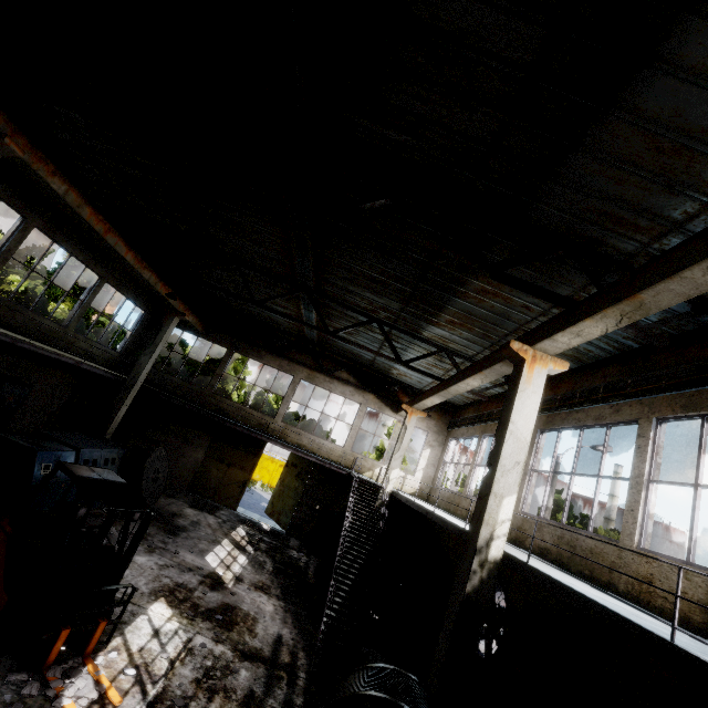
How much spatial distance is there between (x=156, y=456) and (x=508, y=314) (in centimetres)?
1314

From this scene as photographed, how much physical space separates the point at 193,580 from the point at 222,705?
4256mm

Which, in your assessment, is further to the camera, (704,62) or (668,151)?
(668,151)

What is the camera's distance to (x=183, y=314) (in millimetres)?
16922

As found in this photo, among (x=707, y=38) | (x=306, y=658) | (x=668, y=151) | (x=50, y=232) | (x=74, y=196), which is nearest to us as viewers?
(x=707, y=38)

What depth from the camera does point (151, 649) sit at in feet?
21.4

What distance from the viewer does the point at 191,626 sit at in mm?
7668

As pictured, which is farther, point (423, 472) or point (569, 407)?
point (423, 472)

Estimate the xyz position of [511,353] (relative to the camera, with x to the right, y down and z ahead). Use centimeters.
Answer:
(321, -1, 720)

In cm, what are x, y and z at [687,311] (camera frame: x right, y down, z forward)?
(597, -76, 634)

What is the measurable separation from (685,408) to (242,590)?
11692 millimetres

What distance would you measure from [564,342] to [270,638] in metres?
9.31

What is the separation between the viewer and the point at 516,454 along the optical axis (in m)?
6.50

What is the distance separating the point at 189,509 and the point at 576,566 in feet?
47.5

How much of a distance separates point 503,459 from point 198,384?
21.1 meters

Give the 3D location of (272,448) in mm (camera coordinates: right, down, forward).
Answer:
(-9030, 10504, 39312)

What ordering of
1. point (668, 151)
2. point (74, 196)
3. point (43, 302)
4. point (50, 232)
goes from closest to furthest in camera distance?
point (668, 151), point (74, 196), point (50, 232), point (43, 302)

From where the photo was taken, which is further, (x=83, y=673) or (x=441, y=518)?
(x=441, y=518)

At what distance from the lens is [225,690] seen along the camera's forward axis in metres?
6.29

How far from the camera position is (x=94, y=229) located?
10.7 m

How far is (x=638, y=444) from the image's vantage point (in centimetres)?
747

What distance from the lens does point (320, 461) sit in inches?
656

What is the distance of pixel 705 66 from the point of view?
3793mm
